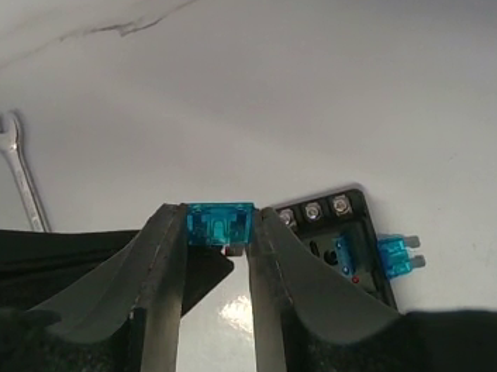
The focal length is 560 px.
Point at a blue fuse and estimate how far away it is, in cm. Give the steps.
Location: (216, 224)
Edges: (221, 203), (221, 245)
Size in the image = 245 - 203 = 42 px
Real size ~ 1.1 cm
Depth = focal length * real size / size in the image = 560 * 1.1 / 42 = 14.7 cm
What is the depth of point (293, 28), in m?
0.283
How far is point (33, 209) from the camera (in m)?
0.378
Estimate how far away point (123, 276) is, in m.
0.093
